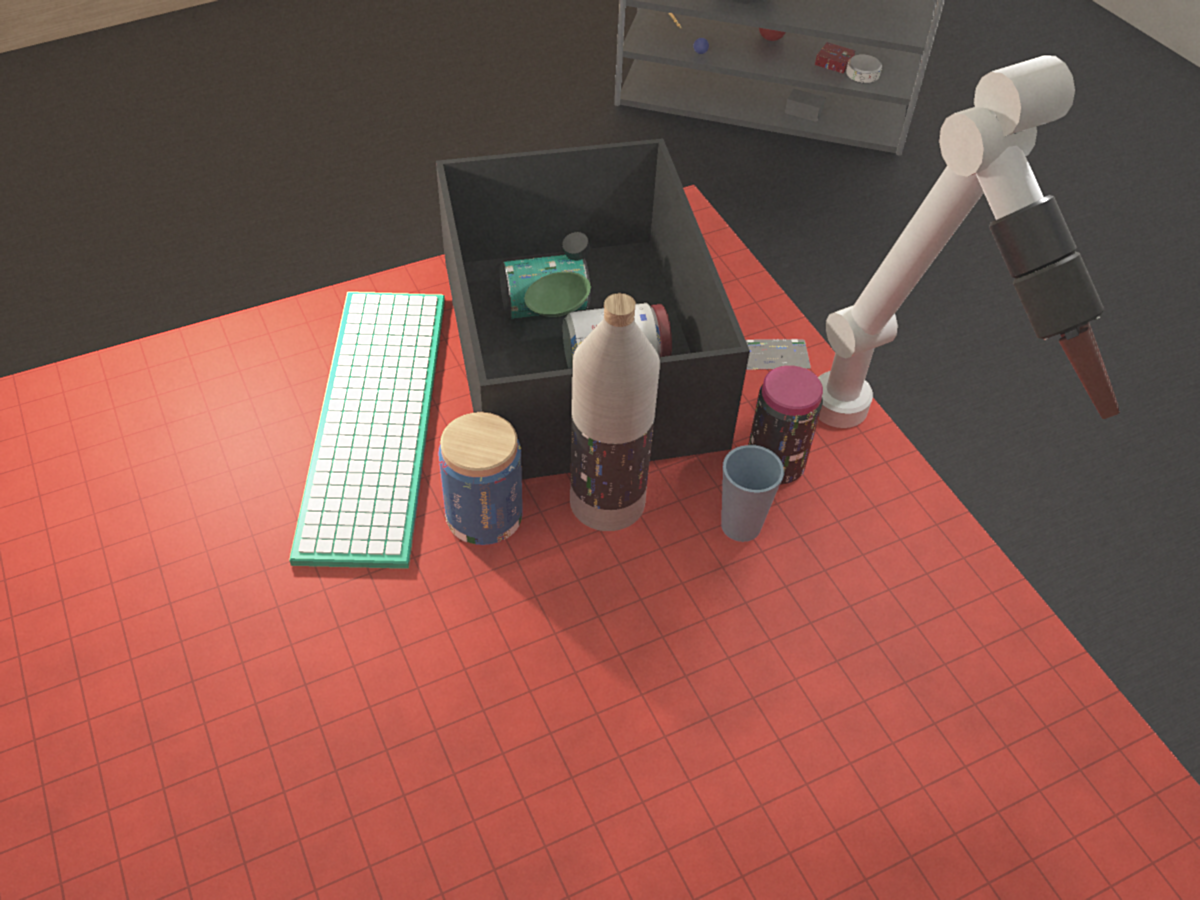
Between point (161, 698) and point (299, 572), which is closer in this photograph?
point (161, 698)

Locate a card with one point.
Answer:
[777, 354]

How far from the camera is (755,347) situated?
1.519 m

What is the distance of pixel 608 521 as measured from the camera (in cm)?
130.7

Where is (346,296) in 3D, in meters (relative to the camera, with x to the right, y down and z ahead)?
(-0.342, -0.207, 1.556)

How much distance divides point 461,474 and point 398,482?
15.1 centimetres

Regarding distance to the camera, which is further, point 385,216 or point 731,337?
point 385,216

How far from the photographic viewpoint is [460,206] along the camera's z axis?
5.019ft

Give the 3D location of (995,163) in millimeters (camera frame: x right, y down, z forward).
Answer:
(345, -250, 1008)

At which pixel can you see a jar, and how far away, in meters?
(788, 417), 1.279 meters

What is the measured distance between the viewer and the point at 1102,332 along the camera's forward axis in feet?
8.558

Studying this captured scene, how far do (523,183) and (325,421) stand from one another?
16.25 inches

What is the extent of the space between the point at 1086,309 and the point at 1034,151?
227.1 centimetres

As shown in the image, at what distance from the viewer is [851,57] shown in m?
2.972

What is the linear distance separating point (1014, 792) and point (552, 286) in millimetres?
797

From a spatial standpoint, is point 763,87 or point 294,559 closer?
point 294,559

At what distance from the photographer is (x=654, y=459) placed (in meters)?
1.388

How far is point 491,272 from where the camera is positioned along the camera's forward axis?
5.225 feet

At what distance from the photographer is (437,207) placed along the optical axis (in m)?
2.814
